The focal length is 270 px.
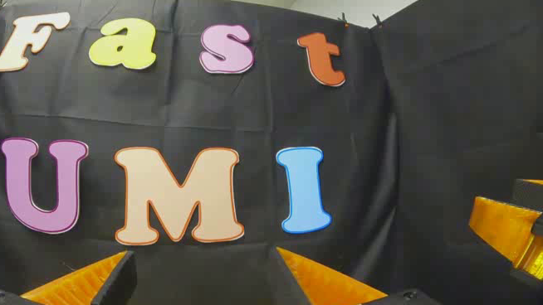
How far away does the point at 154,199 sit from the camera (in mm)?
614

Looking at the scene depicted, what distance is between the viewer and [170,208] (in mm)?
626

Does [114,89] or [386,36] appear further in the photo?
[386,36]

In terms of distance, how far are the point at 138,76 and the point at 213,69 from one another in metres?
0.237

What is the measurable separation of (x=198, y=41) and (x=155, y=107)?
0.993 ft

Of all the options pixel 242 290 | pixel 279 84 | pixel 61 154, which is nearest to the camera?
pixel 61 154

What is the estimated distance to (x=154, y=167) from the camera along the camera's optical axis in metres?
0.629

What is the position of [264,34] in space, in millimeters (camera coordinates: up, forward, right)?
(478, 872, -5)

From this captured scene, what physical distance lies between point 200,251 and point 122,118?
1.527 ft

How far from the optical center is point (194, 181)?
26.18 inches

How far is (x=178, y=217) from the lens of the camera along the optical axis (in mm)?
630

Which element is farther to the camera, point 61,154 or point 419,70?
point 419,70

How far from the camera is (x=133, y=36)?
0.691 m

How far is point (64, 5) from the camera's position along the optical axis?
61.0 cm

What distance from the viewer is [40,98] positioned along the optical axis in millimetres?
544

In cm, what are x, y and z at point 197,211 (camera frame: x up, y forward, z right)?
(-17.9, 66.0, -18.8)

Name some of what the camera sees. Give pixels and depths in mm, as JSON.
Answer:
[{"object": "black cloth wall", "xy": [171, 108], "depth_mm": 696}]

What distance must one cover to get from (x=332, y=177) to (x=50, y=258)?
0.881 metres
